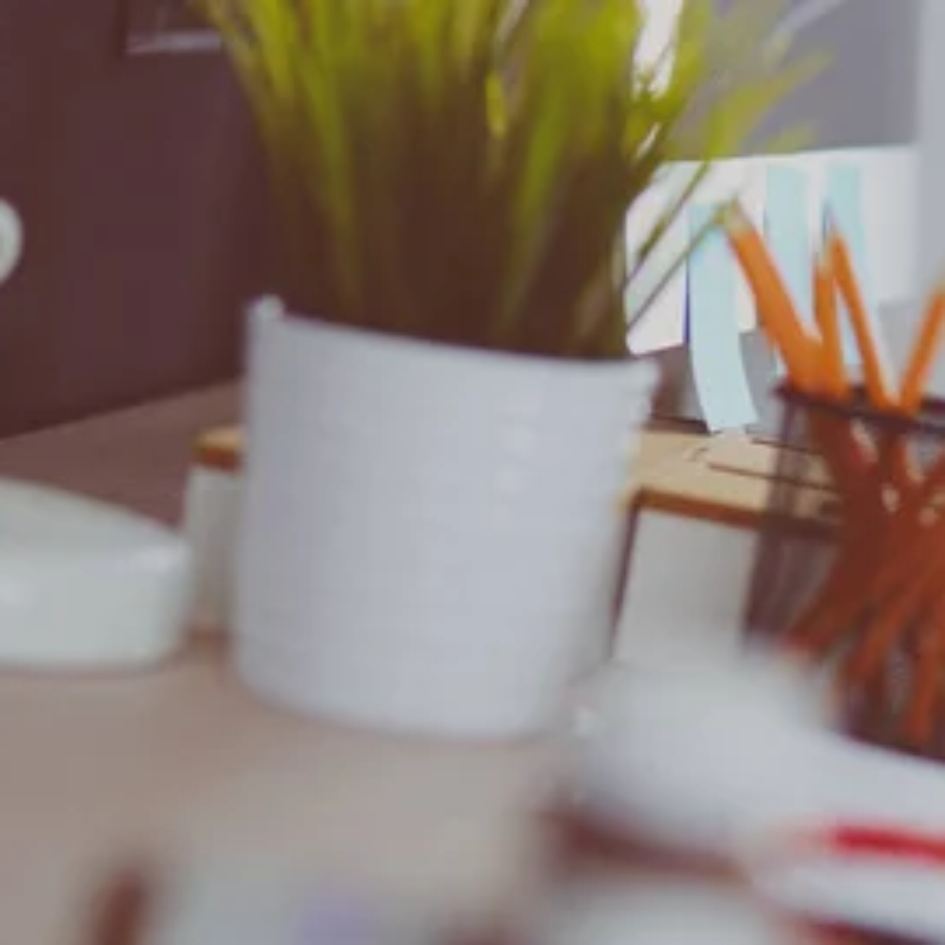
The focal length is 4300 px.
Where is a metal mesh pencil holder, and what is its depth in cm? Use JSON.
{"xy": [904, 568], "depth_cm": 116.2}
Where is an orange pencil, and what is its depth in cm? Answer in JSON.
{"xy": [855, 316], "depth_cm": 121.6}
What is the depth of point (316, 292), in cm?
109.9
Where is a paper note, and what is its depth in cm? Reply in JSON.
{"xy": [715, 330], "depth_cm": 158.2}
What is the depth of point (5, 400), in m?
1.471
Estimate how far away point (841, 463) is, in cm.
117.1
